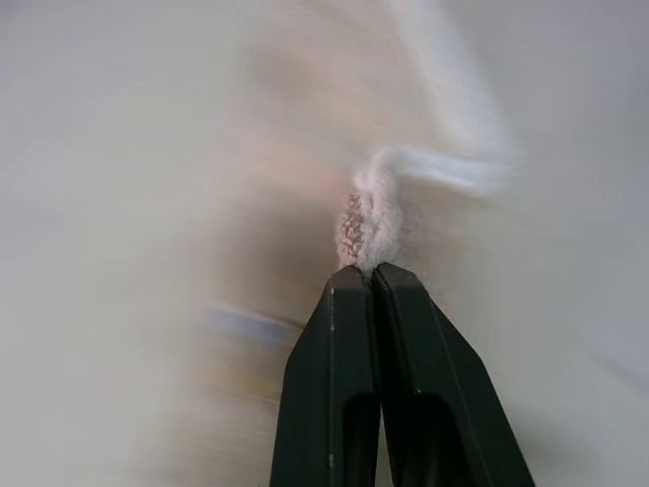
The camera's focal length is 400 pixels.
whats closer to the camera the spot at pixel (377,235) or the spot at pixel (374,368)
Reply in plain English. The spot at pixel (374,368), it seems.
whats closer to the camera the spot at pixel (400,351) or the spot at pixel (341,234)
Reply in plain English. The spot at pixel (400,351), it seems.
whats closer to the camera the spot at pixel (426,322) or the spot at pixel (383,193)
Reply in plain English. The spot at pixel (426,322), it seems.
How far from the camera would you say the spot at pixel (455,339) is? Reply in plain English. Around 6.9 cm.
